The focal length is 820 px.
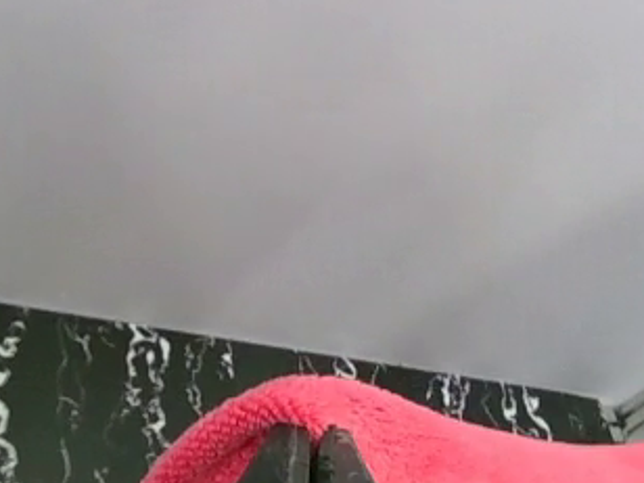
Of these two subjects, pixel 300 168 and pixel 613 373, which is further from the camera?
pixel 613 373

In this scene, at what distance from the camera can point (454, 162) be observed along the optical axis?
25.89 inches

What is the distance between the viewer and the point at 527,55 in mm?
584

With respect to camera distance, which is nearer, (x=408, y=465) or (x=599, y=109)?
(x=408, y=465)

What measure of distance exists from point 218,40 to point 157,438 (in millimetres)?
341

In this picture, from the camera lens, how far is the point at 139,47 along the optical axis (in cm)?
53.7

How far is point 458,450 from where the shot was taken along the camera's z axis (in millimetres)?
175

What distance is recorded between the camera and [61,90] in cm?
55.5

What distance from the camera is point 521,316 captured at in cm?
85.0

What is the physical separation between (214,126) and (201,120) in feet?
0.04

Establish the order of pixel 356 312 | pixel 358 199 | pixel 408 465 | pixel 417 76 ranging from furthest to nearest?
pixel 356 312
pixel 358 199
pixel 417 76
pixel 408 465

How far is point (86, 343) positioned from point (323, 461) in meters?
0.64

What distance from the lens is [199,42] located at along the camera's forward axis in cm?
54.0

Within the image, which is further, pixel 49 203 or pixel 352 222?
pixel 352 222

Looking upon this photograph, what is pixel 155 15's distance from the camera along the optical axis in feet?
1.71

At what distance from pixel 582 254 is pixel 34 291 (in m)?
0.50

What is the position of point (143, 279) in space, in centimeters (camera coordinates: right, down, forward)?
(-15.7, 3.4, 71.8)

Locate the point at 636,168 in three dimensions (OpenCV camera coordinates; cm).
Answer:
(26.4, -6.0, 69.2)

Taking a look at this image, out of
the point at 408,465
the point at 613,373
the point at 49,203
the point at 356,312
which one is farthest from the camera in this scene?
the point at 613,373

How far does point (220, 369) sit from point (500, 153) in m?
0.33

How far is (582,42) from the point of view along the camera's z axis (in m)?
0.58

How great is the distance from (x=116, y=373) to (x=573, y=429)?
551 mm

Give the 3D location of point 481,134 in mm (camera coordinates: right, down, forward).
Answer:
(123, -80, 639)
